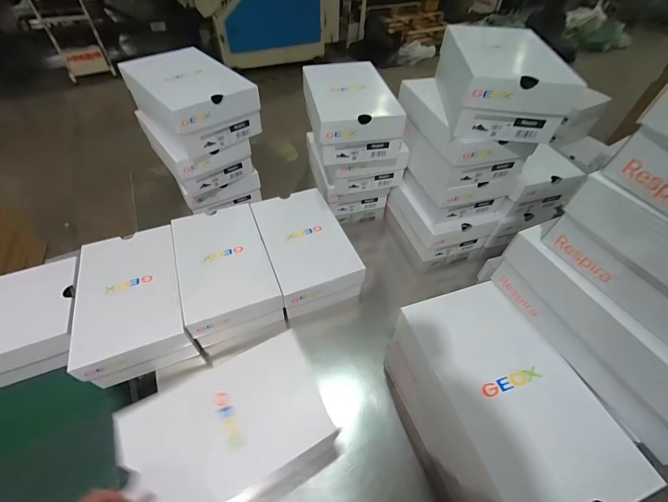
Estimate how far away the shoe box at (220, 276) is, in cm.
70.1
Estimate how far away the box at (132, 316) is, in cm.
64.3
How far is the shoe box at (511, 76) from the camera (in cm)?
61.7
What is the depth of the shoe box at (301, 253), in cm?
72.9
